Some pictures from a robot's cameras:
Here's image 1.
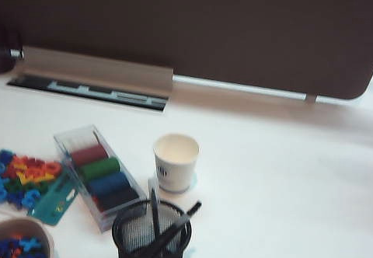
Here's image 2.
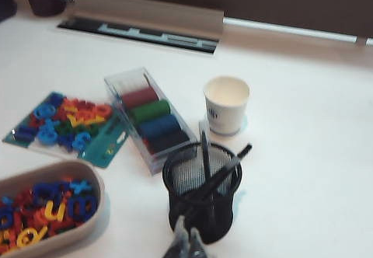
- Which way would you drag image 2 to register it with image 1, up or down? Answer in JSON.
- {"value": "down"}
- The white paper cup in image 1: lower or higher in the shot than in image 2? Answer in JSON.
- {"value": "lower"}
